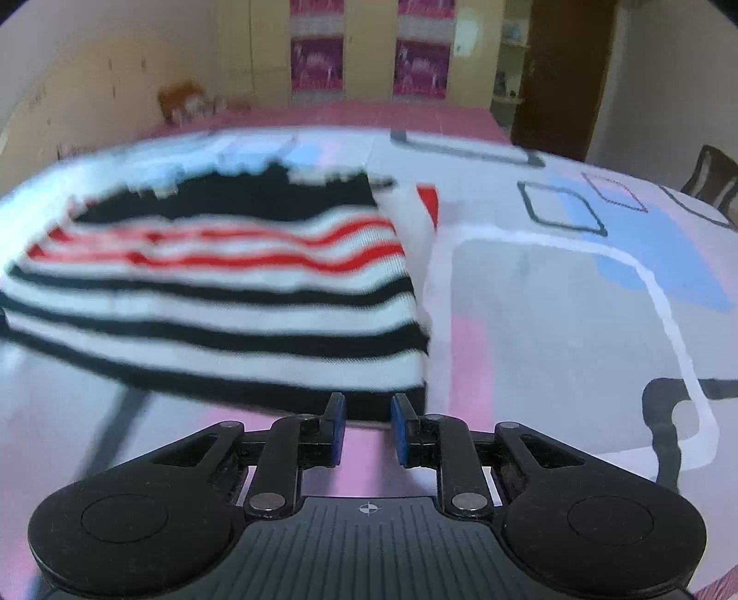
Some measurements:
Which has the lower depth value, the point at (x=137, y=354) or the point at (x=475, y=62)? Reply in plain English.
The point at (x=137, y=354) is closer.
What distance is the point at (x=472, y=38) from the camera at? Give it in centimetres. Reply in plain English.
171.6 centimeters or so.
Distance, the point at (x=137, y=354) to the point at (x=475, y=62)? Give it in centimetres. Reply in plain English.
The distance is about 264.2 centimeters.
